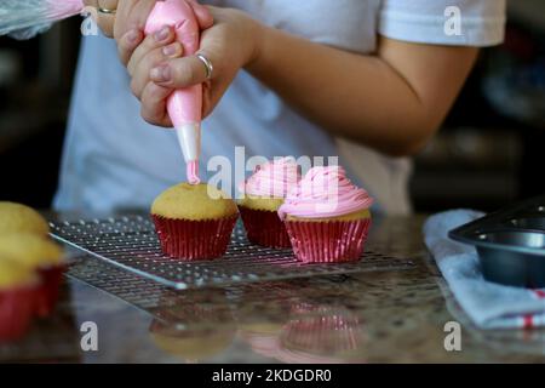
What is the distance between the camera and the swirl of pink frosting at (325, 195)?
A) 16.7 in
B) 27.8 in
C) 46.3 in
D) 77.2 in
C
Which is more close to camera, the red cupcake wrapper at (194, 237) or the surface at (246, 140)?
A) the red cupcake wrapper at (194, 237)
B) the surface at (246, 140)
A
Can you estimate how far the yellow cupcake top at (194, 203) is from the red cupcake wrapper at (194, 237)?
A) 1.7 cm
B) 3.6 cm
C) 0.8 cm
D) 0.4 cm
B
